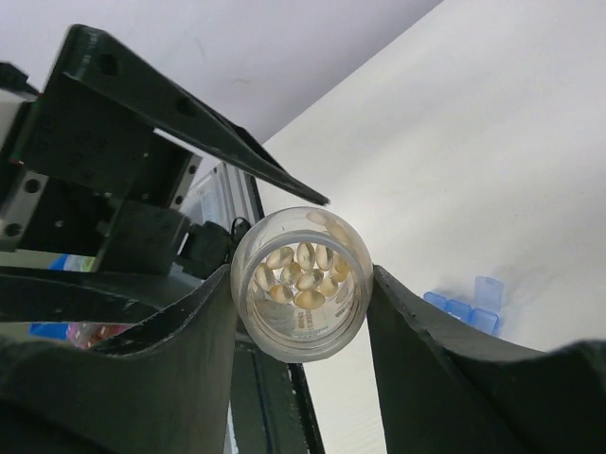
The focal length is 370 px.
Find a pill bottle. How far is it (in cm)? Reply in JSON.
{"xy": [301, 267], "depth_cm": 12.5}
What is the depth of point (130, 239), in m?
0.196
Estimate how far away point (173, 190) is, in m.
0.218
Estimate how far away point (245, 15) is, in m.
0.641
